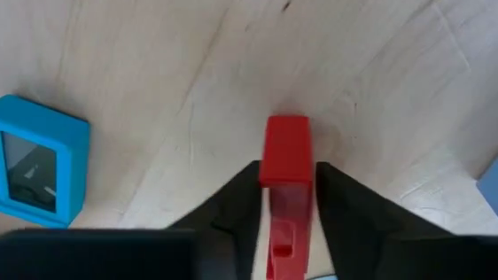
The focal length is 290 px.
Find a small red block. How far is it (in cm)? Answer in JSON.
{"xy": [287, 142], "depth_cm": 9.7}
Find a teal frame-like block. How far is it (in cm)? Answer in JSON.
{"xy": [33, 160], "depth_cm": 12.4}
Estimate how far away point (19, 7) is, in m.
0.10
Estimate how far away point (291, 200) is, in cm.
8.9
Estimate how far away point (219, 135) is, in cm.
12.0
